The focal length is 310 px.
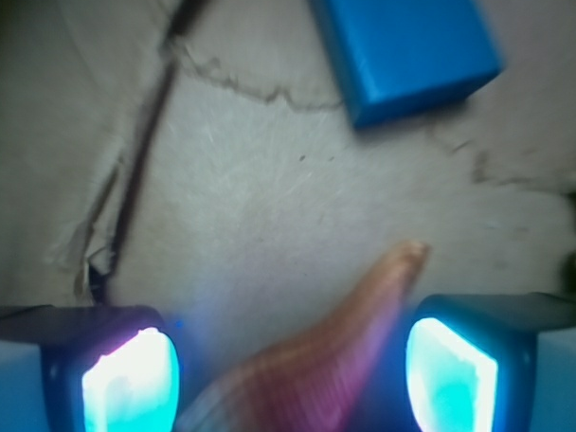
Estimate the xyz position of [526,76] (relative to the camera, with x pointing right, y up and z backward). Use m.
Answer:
(0.058, 0.034, -0.072)

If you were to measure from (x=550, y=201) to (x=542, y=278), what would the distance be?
0.059 feet

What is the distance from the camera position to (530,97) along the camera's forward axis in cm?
7.2

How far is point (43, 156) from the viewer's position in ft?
0.228

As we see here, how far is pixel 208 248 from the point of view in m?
0.070

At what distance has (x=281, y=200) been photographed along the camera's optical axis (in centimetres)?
7.1

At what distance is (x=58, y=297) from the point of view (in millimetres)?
67

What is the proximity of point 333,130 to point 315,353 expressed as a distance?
5.0 cm

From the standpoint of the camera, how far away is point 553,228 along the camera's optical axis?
7.0cm

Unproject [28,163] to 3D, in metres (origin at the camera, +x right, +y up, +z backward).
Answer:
(-0.063, 0.013, -0.069)

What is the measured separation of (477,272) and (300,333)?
4.2 cm

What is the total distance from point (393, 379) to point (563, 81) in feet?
0.273

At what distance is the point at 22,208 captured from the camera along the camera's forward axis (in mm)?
68

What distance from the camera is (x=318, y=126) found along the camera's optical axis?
72 millimetres

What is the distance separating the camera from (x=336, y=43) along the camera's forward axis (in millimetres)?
64

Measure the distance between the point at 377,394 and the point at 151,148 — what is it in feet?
0.251

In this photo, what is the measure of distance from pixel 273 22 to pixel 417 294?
0.072 meters

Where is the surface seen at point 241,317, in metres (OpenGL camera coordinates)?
(-0.010, -0.023, -0.069)
